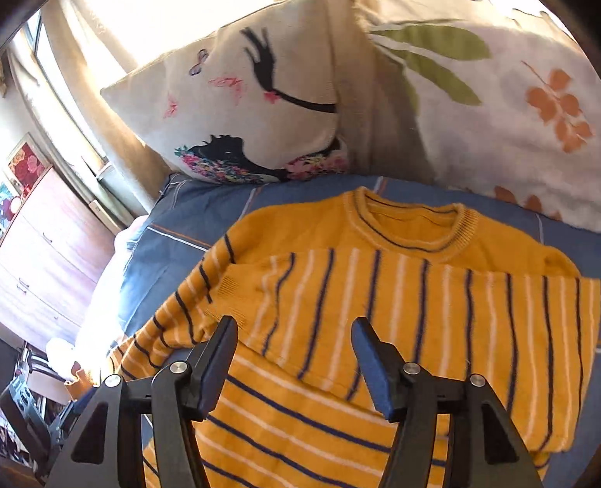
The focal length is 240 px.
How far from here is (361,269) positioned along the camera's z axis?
0.645 feet

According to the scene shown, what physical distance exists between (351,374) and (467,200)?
0.226 m

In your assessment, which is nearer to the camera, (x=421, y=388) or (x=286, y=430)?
(x=421, y=388)

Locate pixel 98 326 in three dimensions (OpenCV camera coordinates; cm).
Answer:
(-40.0, 15.6, 32.4)

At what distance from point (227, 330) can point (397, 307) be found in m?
0.129

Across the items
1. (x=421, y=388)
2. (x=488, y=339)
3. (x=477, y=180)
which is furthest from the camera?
(x=477, y=180)

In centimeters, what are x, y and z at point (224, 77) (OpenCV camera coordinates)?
(-7.1, -16.2, 18.0)

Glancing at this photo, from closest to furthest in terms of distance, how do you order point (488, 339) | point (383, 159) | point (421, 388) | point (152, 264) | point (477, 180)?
point (421, 388), point (488, 339), point (477, 180), point (383, 159), point (152, 264)

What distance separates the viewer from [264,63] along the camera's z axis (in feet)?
0.536

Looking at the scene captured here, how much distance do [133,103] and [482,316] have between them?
0.478 metres

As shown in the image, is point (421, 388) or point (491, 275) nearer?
point (421, 388)

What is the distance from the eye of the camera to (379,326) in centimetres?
16.6

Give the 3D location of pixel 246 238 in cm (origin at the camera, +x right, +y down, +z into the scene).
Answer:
(-6.4, -0.7, 27.8)

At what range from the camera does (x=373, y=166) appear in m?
0.345

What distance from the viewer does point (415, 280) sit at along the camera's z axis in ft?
0.577

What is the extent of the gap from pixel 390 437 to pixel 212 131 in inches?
13.79

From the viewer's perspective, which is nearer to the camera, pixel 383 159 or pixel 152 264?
pixel 383 159

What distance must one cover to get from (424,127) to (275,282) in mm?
226

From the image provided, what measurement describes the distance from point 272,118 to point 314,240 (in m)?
0.137

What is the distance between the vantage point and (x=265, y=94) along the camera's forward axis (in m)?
0.196

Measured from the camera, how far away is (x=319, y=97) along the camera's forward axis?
0.661 feet

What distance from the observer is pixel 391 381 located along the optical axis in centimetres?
6.6

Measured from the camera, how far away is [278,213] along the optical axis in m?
0.278
